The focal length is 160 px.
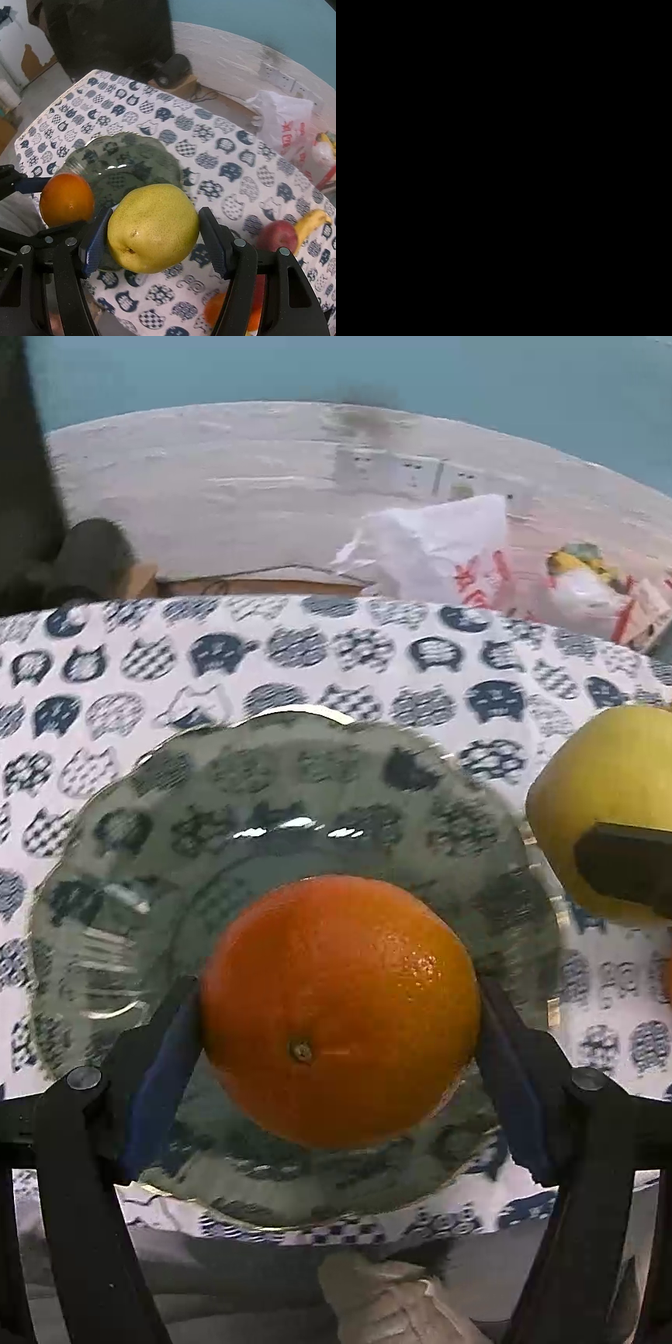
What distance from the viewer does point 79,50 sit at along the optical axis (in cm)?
49.0

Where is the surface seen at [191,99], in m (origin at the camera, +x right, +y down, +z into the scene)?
(0.143, -0.398, 0.897)

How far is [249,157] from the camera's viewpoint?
27.1cm

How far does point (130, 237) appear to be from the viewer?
83 millimetres

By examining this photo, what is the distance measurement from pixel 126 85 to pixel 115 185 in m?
0.289

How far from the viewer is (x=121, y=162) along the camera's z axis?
12.98 inches

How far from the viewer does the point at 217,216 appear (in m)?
0.237

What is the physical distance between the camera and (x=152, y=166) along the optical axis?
1.034ft

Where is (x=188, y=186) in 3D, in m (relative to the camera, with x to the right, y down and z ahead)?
(0.035, 0.031, 0.276)

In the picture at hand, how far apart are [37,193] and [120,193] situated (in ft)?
0.679

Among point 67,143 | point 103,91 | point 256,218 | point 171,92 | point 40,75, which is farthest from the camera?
point 40,75

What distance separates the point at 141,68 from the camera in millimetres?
734

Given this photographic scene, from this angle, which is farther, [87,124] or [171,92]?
[171,92]

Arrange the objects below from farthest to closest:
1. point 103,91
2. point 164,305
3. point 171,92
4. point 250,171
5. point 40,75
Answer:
point 40,75 > point 171,92 > point 103,91 > point 250,171 > point 164,305

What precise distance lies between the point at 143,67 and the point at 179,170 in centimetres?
73.2

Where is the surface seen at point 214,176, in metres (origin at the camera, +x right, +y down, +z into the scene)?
(0.079, 0.015, 0.271)

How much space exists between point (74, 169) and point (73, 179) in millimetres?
202

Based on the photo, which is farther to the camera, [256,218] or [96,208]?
[96,208]

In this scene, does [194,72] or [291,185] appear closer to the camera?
[291,185]

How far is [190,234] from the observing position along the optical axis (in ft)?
0.302

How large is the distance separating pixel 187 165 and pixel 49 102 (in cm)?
153.6

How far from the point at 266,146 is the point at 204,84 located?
2.471ft

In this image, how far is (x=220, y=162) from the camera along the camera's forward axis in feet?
0.934
